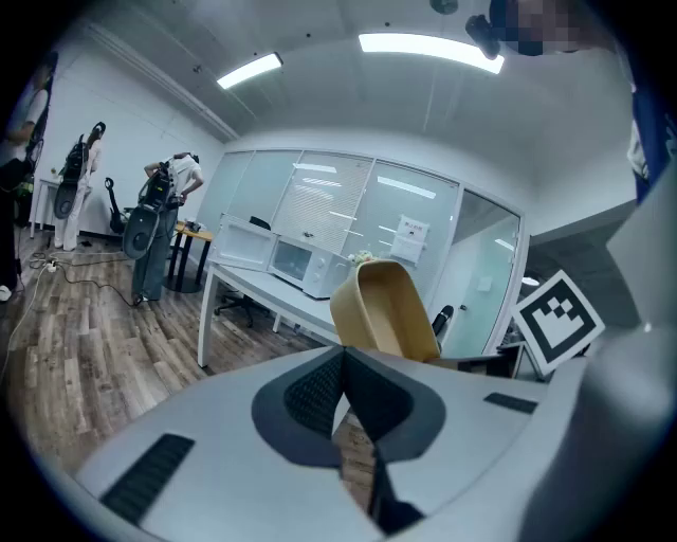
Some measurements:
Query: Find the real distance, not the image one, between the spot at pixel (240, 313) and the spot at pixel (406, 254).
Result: 201 centimetres.
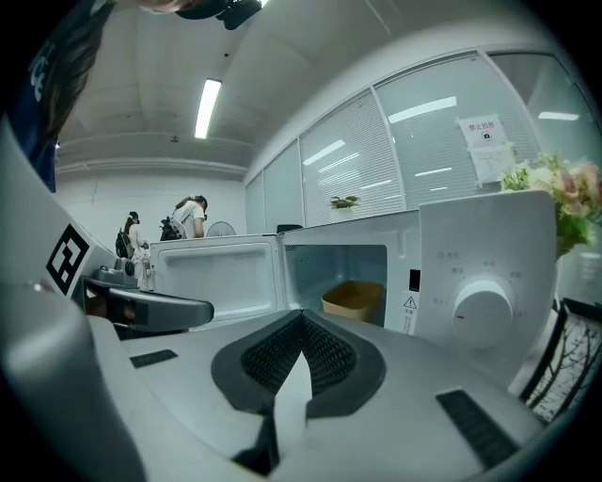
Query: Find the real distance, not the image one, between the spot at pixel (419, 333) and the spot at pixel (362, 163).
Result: 133 centimetres.
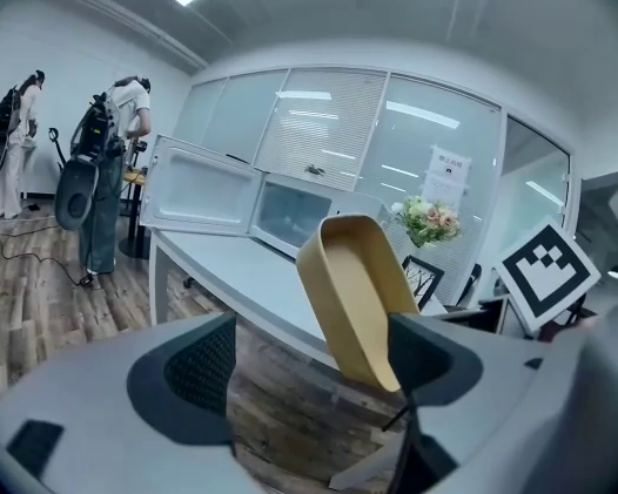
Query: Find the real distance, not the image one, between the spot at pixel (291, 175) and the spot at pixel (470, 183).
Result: 153 centimetres.
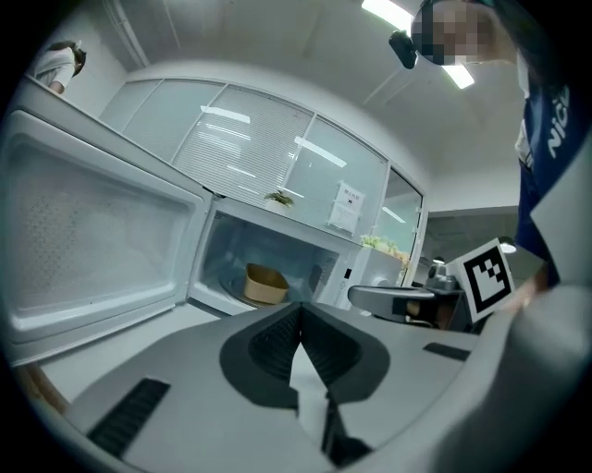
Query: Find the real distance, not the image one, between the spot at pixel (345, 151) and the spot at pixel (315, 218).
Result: 86 centimetres.
